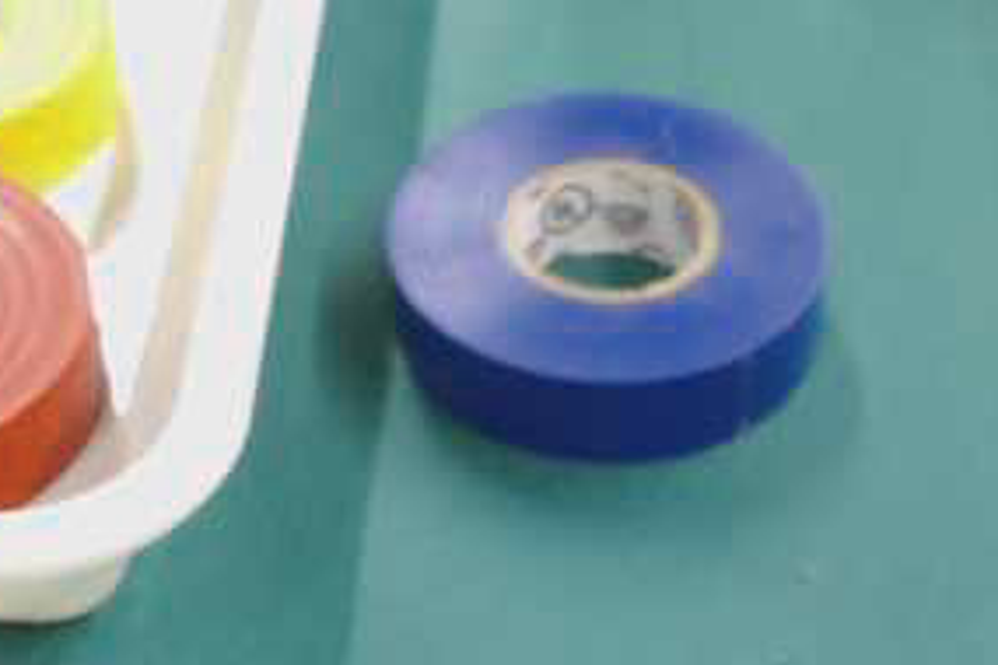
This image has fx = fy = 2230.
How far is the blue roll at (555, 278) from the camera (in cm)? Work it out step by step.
Physical span ≈ 6.8 cm
Edge pixels: (393, 278), (821, 278)
Span in pixels = 821 - 393 = 428 px
Depth = focal length * physical span / span in pixels = 2230 * 6.8 / 428 = 35.4 cm
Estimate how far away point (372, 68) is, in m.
0.417
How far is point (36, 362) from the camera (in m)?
0.326
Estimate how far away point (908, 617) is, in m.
0.336
